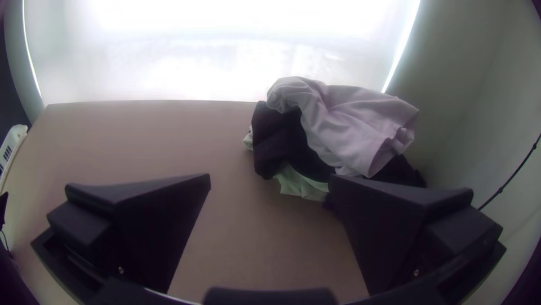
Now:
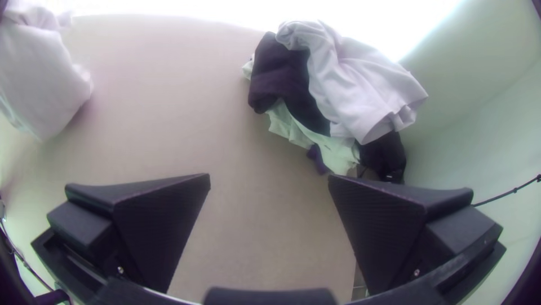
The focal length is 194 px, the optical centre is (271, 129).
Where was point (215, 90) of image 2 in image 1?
[222, 166]
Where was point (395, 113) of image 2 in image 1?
[392, 138]
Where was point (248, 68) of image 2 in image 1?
[249, 139]
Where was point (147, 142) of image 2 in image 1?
hidden
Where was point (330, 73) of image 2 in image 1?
[323, 124]
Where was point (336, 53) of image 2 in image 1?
[324, 104]
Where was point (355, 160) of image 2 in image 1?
hidden
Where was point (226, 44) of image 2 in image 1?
[223, 122]
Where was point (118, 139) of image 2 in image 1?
hidden
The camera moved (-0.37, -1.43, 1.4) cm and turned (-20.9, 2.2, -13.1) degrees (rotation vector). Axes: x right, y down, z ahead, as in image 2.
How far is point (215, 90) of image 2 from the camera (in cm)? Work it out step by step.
In image 1: (222, 166)
Lens distortion: small
Without the rotation = (222, 166) rotated by (20.9, -2.2, 13.1) degrees = (214, 82)
Shift in y = 82 − 90 = -8 px, too small to triangulate
Depth by eye ≈ 36.1 cm
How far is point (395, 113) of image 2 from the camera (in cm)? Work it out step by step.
In image 1: (392, 138)
Lens distortion: too large to triangulate
Depth by eye ≈ 23.0 cm
